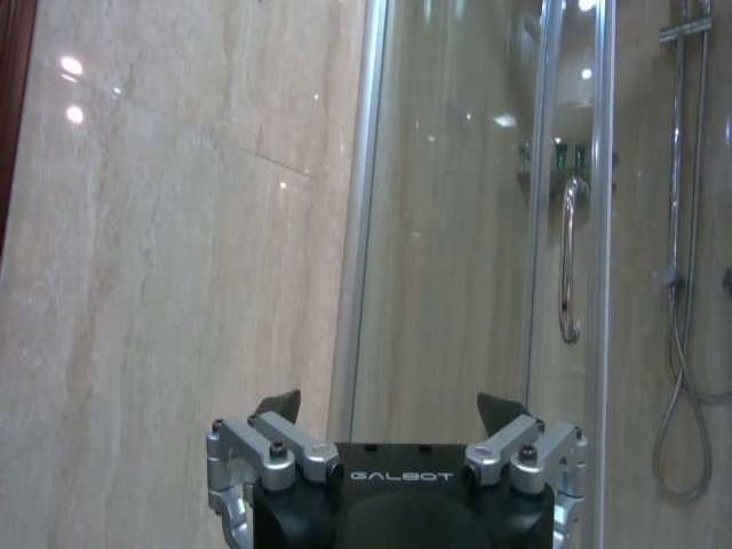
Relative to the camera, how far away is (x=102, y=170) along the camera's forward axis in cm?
46.2

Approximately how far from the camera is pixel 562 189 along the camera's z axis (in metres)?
0.473

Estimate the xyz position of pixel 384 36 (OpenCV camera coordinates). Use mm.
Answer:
(32, -360, 740)

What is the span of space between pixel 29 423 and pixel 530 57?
72.4cm

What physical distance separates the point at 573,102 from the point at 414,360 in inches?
14.32

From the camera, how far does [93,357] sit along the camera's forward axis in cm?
45.8

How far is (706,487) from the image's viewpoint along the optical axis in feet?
2.907

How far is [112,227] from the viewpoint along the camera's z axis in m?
0.469

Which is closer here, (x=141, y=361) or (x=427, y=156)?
(x=141, y=361)

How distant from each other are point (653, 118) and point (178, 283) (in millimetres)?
1262

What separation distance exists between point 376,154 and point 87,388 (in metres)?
0.527

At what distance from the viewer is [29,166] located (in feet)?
1.389

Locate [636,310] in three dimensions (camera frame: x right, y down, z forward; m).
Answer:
(0.751, 0.068, 1.037)

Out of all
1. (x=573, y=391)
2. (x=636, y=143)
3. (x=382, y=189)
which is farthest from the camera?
(x=636, y=143)

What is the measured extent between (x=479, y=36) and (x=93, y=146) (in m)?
0.570

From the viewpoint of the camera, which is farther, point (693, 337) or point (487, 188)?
point (693, 337)

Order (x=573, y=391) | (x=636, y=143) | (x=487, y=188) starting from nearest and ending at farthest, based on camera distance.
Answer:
(x=573, y=391), (x=487, y=188), (x=636, y=143)

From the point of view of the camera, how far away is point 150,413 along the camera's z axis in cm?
49.5

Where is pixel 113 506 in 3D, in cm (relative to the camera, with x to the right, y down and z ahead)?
(-32.3, 21.7, 47.1)

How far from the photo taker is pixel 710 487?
881 mm

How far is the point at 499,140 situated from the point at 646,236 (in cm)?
76.3

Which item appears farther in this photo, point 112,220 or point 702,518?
point 702,518

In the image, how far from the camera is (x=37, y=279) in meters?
0.428
